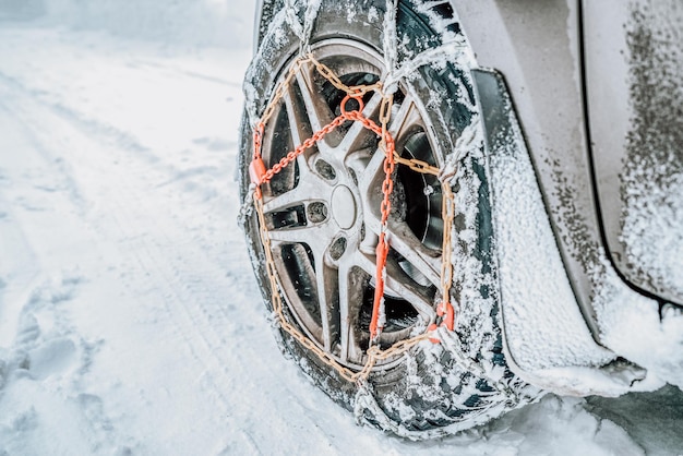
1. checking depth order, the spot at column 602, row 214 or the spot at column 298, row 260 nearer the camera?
the spot at column 602, row 214
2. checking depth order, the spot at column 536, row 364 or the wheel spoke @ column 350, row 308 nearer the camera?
the spot at column 536, row 364
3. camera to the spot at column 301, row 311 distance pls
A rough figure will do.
around 107 centimetres
